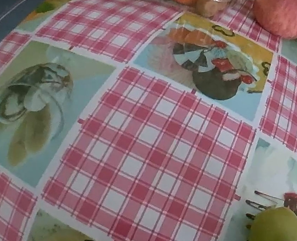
[request] Tell which is farther away: the green mango at (274,240) or point (142,150).
[reply] point (142,150)
[request] Which one is closer to the lens, point (29,169) or point (45,72), in this image?
[reply] point (29,169)
[request] So how far away from us is point (282,194) in this picture, in cm? Number only.
[reply] 13.7
[request] Point (83,104) — depth, in cm? Number only.
[reply] 16.3
[request] Compare the depth of point (124,195) and point (186,52). Which is farther?
[reply] point (186,52)
